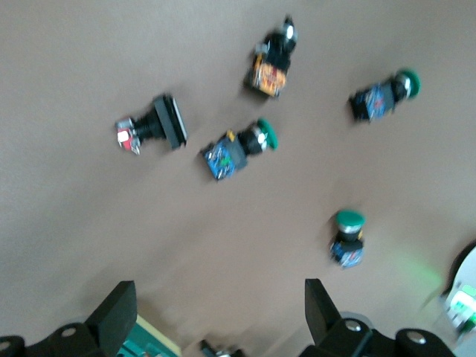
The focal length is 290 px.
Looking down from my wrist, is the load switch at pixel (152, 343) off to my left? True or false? True
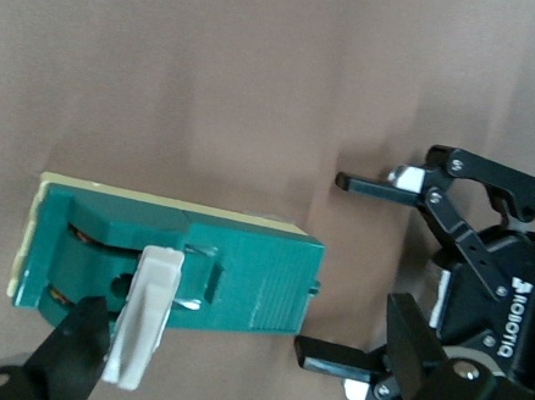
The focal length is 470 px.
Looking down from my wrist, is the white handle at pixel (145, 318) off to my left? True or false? True
